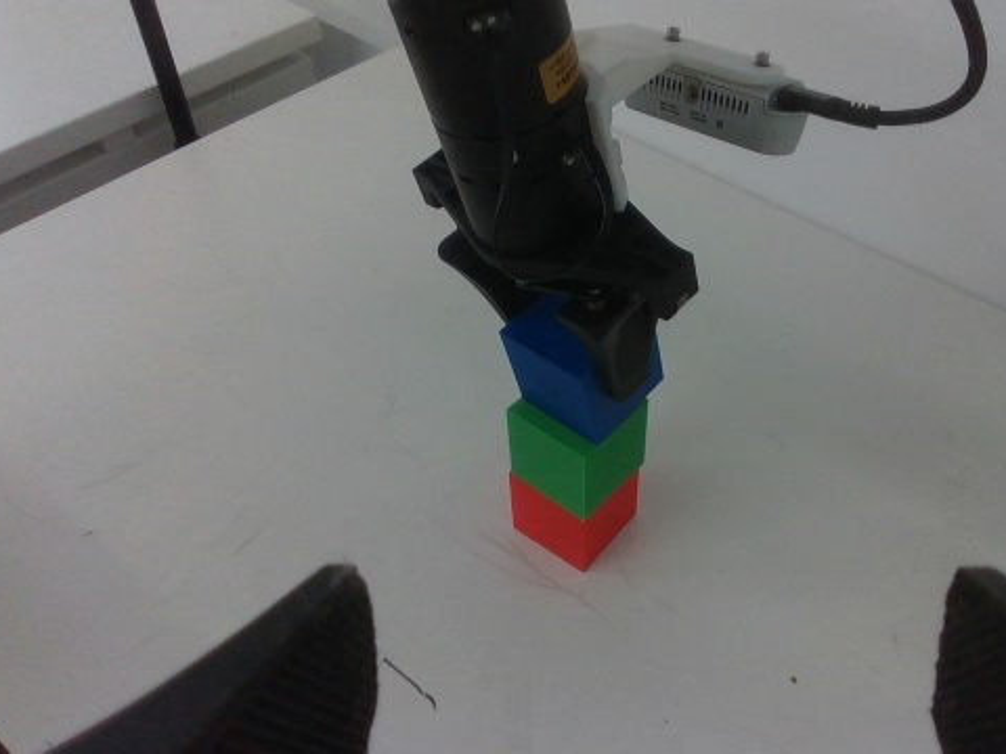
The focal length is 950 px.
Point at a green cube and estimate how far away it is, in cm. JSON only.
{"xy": [577, 470], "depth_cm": 44.7}
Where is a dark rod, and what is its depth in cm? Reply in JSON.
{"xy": [162, 80], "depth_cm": 78.9}
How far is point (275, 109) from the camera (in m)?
0.809
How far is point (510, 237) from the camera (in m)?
0.346
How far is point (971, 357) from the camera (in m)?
0.641
